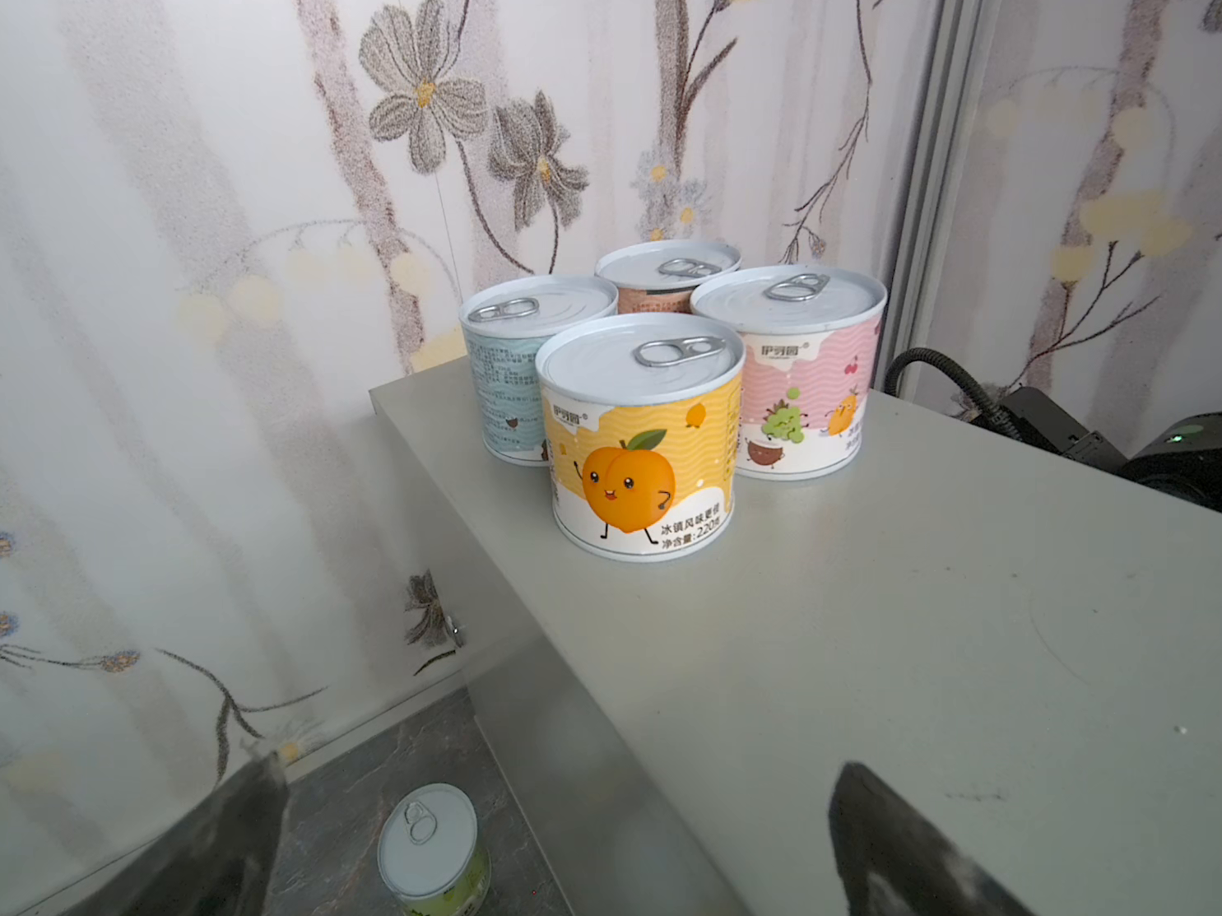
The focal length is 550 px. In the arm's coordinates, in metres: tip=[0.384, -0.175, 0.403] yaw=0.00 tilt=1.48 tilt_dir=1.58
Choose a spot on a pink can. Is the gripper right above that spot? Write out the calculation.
Pink can: pixel (801, 312)
Where the gripper would land: (575, 914)
Gap right in the picture ≈ 0.102 m
Gap up in the picture ≈ 0.159 m
Picture right, in the arm's axes = (cos(yaw), sin(yaw)) = (cos(0.00), sin(0.00)) = (1.000, 0.000)
Picture up, in the arm's axes = (-sin(yaw), cos(yaw)) = (0.000, 1.000)
Move = gap right · picture right + gap up · picture up = 0.102 · (1.000, 0.000) + 0.159 · (0.000, 1.000) = (0.102, 0.159) m
Goal = tip + move = (0.384, -0.175) + (0.102, 0.159) = (0.486, -0.016) m
Distance to move = √(0.102² + 0.159²) = 0.189 m
Lined up (within 0.02 m)? 0.189 ≥ 0.02, so no
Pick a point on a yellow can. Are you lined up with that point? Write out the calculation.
Yellow can: pixel (642, 377)
Where the gripper would land: (575, 914)
Gap right in the picture ≈ 0.034 m
Gap up in the picture ≈ 0.121 m
Picture right, in the arm's axes = (cos(yaw), sin(yaw)) = (cos(0.00), sin(0.00)) = (1.000, 0.000)
Picture up, in the arm's axes = (-sin(yaw), cos(yaw)) = (0.000, 1.000)
Move = gap right · picture right + gap up · picture up = 0.034 · (1.000, 0.000) + 0.121 · (0.000, 1.000) = (0.034, 0.121) m
Goal = tip + move = (0.384, -0.175) + (0.034, 0.121) = (0.418, -0.054) m
Distance to move = √(0.034² + 0.121²) = 0.126 m
Lined up (within 0.02 m)? 0.126 ≥ 0.02, so no
